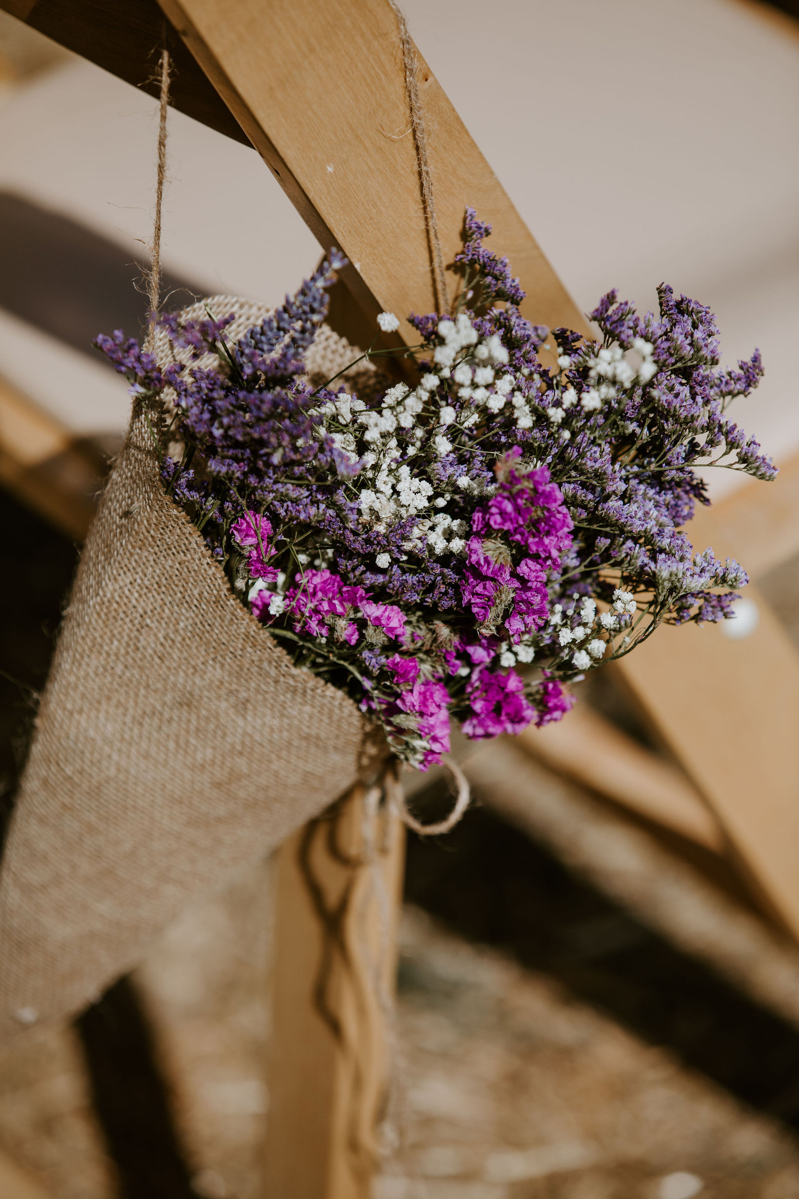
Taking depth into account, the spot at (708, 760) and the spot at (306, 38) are 30.6 centimetres apart.
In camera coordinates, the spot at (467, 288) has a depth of 32.5 centimetres.
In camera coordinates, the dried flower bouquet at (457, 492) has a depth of 30.8 centimetres.
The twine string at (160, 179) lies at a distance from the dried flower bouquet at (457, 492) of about 12.3 centimetres.
